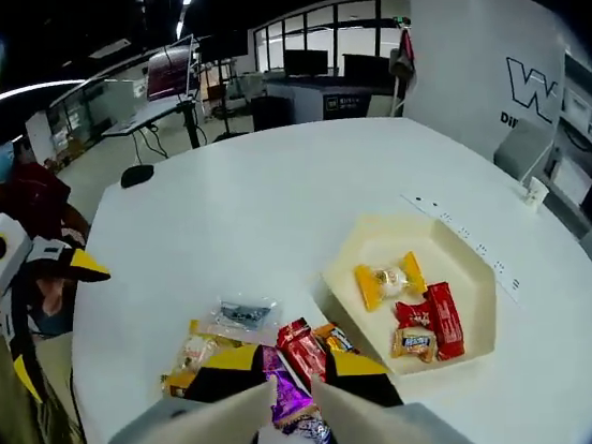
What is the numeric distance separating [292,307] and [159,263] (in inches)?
7.29

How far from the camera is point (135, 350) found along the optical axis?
0.532 feet

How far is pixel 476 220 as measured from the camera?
12.62 inches

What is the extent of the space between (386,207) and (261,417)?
331 mm

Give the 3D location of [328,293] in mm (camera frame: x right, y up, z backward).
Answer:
(34, -73, -223)

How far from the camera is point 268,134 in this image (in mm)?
607

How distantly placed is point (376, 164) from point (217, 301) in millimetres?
409

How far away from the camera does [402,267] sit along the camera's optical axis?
22.0 centimetres

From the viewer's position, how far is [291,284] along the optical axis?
9.15 inches

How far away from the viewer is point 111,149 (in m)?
3.034

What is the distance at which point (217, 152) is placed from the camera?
52.3cm

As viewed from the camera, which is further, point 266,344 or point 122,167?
point 122,167

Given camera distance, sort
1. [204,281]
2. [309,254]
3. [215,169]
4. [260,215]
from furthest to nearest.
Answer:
[215,169] > [260,215] > [309,254] > [204,281]

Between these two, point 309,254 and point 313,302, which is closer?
point 313,302

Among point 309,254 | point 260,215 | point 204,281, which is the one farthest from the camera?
point 260,215

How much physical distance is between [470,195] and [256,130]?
8.292ft

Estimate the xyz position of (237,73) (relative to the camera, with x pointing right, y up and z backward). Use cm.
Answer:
(-116.7, 311.4, -382.3)

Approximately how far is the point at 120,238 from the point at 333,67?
431.1cm

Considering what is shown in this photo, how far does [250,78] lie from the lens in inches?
143.87

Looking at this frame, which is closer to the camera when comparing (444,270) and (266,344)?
(266,344)

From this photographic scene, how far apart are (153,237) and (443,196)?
0.512m

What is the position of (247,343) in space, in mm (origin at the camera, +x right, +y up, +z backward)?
(-42, -103, -169)

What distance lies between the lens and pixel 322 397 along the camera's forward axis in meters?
0.078
